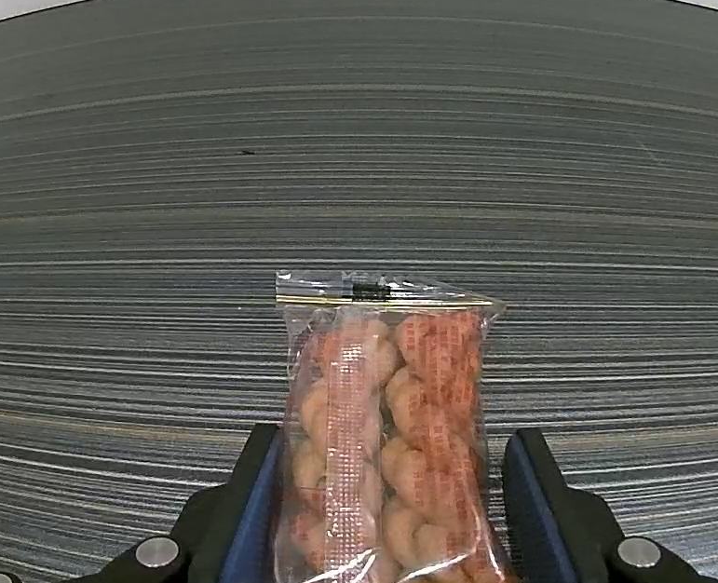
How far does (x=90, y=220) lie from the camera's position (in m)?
0.176

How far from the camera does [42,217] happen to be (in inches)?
7.09

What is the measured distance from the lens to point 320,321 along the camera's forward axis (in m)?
0.121

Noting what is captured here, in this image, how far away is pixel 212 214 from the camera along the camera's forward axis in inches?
6.87

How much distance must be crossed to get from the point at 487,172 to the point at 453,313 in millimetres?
87

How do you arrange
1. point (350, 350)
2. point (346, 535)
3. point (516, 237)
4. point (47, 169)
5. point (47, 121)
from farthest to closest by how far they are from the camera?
point (47, 121) > point (47, 169) > point (516, 237) > point (350, 350) > point (346, 535)

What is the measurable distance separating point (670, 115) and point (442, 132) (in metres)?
0.112

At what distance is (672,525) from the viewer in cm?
11.4

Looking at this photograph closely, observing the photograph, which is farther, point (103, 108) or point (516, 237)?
point (103, 108)

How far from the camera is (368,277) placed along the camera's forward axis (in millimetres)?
161

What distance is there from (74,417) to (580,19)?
0.308 m

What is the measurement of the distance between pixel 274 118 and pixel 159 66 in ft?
0.277

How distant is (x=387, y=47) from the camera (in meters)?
0.246

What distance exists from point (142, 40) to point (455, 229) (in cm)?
21.0

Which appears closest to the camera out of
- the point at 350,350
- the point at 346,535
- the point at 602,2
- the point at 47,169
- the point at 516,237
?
the point at 346,535

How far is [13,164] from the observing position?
0.205m

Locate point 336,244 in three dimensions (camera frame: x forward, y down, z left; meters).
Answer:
(0.167, -0.014, 0.007)

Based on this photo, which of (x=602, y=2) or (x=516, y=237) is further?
(x=602, y=2)

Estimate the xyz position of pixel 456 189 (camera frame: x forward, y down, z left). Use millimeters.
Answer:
(183, -33, -32)

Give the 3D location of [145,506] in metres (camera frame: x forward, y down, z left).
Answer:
(0.117, 0.048, 0.048)

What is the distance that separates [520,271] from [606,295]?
2.7cm

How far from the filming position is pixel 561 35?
264 mm

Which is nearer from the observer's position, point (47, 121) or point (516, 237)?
point (516, 237)
